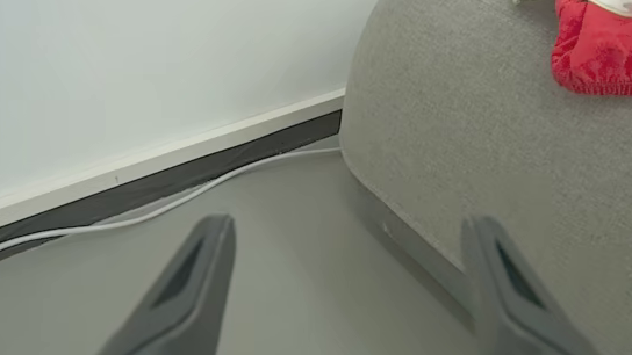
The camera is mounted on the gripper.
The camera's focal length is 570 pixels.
How far into the scene is the point at 37,175, counting from the camera, in inches?

~20.7 inches

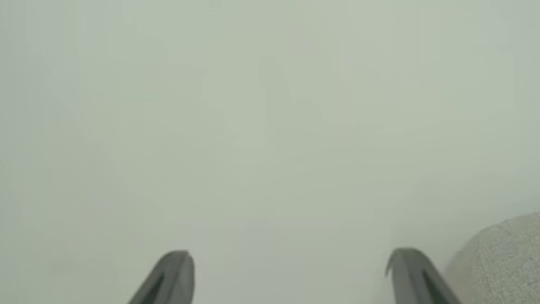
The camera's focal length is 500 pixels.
How far into the scene is the point at 23,144, counting from the camera, in inches?

~21.3 inches

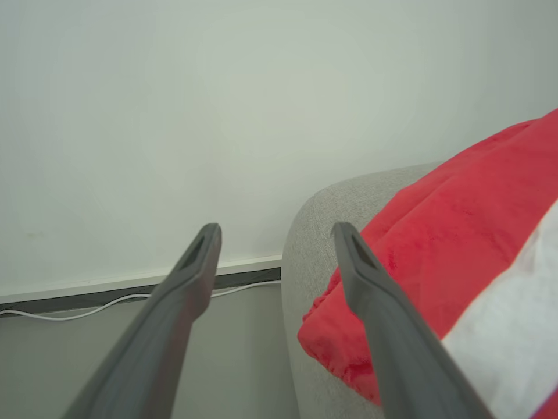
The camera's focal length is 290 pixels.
How far into the scene is the sofa at 314,232, counting from the camera, in inches?

~10.8 inches

